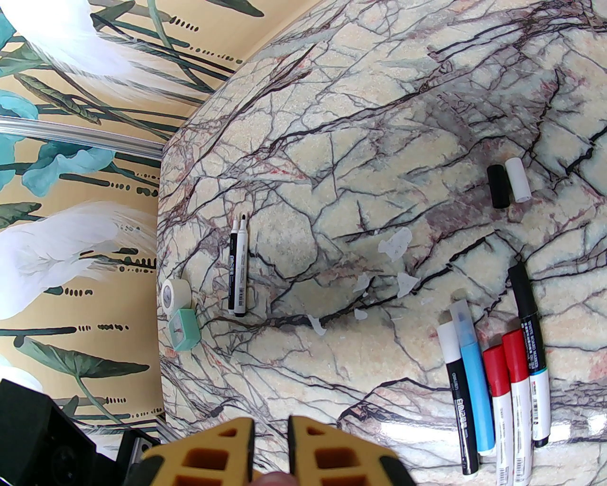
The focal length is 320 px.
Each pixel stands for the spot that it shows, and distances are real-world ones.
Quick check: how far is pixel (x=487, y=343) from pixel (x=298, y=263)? Around 22.3 centimeters, point to point.
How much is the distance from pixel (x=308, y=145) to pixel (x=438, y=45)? Around 19.6 centimeters.
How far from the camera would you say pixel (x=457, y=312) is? Approximately 20.6 centimeters.
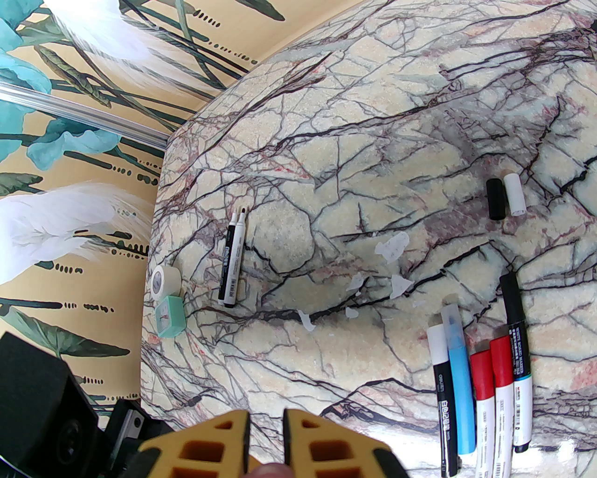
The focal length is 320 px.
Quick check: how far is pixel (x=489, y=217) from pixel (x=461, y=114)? Around 10.6 centimeters, point to point.
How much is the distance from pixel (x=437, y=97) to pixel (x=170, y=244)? Around 53.5 centimeters.
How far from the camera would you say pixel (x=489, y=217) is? Approximately 19.7 centimeters.
